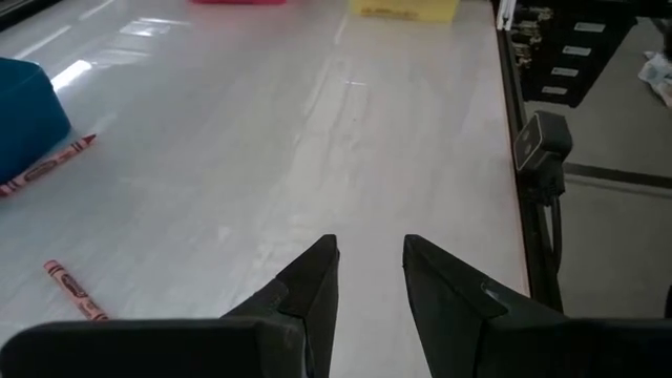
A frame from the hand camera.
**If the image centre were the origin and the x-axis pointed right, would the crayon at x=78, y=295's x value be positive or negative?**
negative

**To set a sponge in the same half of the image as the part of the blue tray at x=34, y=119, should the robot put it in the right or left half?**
left

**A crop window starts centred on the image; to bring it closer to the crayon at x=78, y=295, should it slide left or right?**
left

